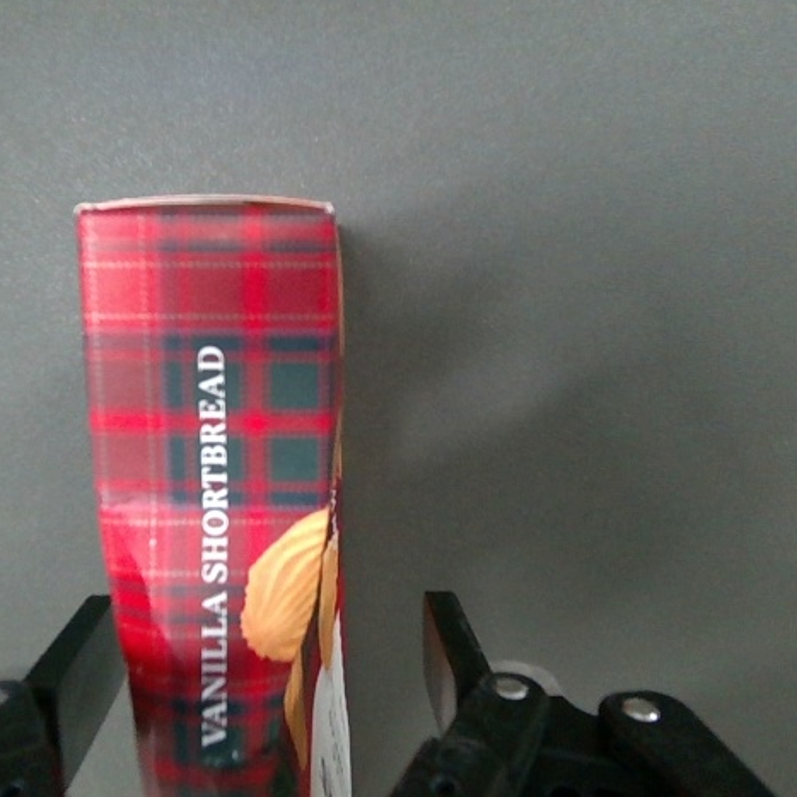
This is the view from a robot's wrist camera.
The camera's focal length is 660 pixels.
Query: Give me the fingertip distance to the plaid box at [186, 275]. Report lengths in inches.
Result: Roughly 3.7 inches.
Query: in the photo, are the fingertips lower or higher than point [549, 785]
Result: Higher.
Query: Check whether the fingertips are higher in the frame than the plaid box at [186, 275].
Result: No.
